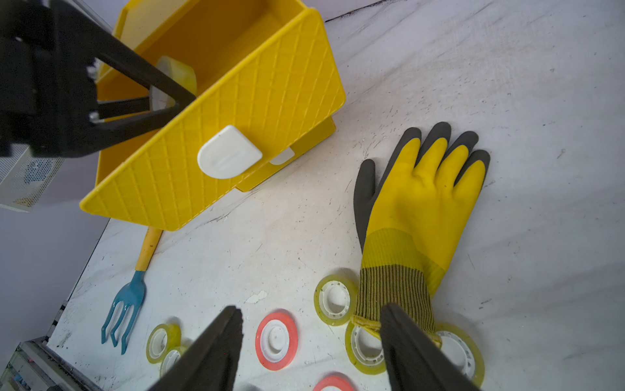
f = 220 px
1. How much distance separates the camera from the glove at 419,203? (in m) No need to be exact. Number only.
0.23
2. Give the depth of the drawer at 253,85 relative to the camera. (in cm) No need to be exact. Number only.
13
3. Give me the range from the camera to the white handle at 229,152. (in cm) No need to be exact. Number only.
14
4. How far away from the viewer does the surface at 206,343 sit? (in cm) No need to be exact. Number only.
7
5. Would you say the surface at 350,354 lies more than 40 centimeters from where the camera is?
No.
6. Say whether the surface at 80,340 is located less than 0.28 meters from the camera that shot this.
No.
